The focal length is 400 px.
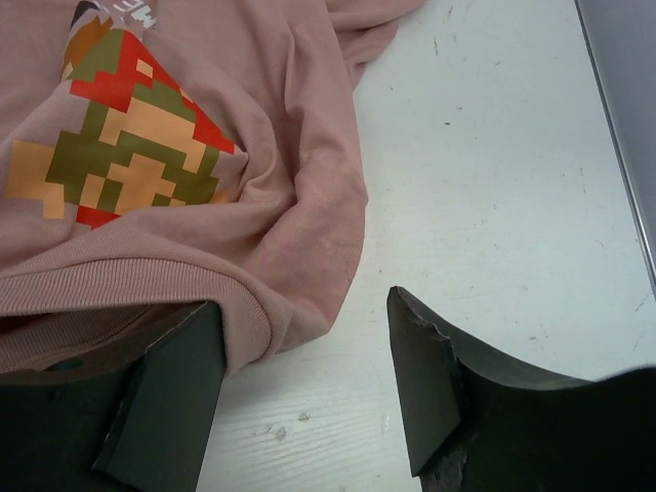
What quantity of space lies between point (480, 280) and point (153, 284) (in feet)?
0.765

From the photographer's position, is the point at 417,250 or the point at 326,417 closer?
the point at 326,417

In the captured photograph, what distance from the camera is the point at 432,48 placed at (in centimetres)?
32.4

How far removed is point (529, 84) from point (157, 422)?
396 mm

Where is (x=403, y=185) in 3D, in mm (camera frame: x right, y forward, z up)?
(53, 286, 48)

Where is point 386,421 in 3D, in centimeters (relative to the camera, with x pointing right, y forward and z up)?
(3.6, 24.4, -10.4)

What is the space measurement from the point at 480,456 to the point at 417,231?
22.4 centimetres

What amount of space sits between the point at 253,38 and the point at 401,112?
12.0 cm

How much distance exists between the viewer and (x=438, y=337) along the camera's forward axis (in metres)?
0.095

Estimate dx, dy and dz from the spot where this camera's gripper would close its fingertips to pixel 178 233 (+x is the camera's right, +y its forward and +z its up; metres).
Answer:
(-0.055, 0.015, 0.024)

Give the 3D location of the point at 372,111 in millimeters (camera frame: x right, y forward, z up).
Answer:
(32, 290, 102)

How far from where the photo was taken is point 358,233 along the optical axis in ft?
0.685

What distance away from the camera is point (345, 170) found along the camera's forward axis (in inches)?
7.99

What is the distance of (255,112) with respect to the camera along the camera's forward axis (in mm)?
208

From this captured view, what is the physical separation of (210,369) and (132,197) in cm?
9.6

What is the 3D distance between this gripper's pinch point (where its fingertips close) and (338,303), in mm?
56

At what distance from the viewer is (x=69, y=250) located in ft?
0.426

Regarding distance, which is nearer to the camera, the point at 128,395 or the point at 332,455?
the point at 128,395

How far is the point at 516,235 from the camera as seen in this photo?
1.029 ft

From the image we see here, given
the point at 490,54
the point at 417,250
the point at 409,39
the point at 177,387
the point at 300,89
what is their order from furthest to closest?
1. the point at 490,54
2. the point at 409,39
3. the point at 417,250
4. the point at 300,89
5. the point at 177,387

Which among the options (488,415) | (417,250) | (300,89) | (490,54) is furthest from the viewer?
(490,54)

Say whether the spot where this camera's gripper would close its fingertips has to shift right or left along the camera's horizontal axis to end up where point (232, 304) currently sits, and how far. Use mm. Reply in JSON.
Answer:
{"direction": "left", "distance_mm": 28}

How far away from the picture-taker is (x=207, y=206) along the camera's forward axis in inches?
7.12

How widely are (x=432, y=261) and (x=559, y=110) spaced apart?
0.213m

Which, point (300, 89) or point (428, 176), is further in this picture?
point (428, 176)

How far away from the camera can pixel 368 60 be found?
0.956ft

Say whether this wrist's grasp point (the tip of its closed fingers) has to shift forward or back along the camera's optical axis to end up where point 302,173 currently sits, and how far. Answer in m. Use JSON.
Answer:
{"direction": "forward", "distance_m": 0.049}
